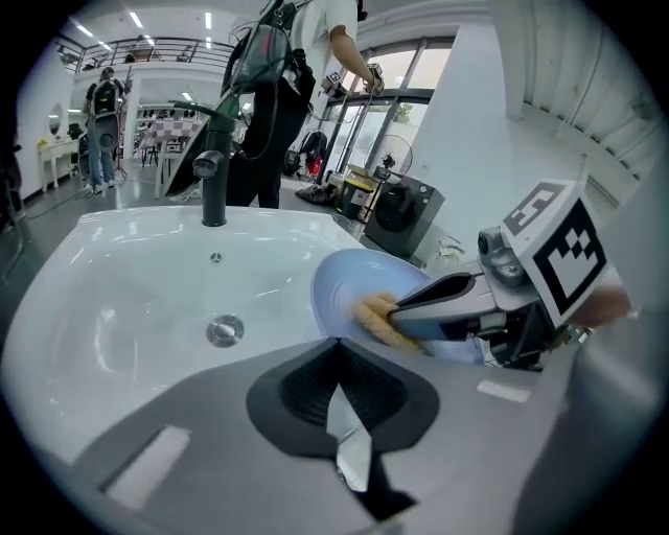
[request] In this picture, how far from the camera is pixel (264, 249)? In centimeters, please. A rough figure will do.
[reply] 26
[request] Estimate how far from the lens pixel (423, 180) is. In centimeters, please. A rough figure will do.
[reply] 195
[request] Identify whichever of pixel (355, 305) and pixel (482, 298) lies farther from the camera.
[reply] pixel (355, 305)
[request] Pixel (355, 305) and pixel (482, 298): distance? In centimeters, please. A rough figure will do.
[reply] 11
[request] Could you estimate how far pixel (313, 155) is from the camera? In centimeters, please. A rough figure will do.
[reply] 337
